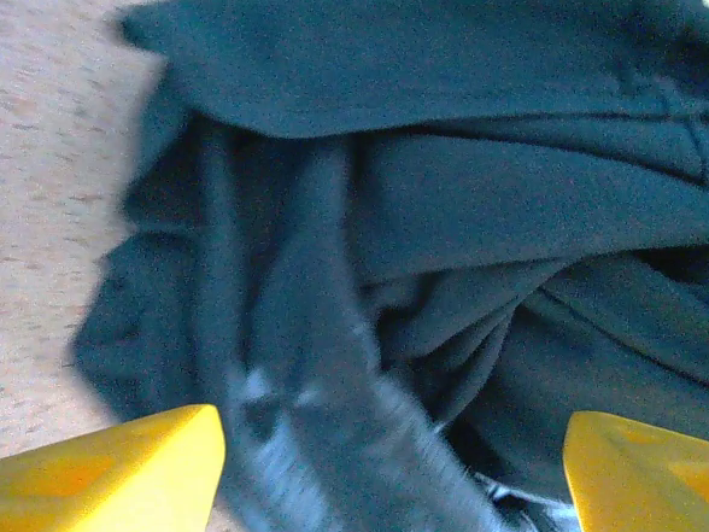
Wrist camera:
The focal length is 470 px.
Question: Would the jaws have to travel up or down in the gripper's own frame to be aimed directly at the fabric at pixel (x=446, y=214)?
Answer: up

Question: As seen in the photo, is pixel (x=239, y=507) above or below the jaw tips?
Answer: below

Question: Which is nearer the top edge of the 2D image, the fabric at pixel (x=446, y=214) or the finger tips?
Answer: the fabric at pixel (x=446, y=214)

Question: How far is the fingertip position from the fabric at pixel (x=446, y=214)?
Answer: 6.6cm

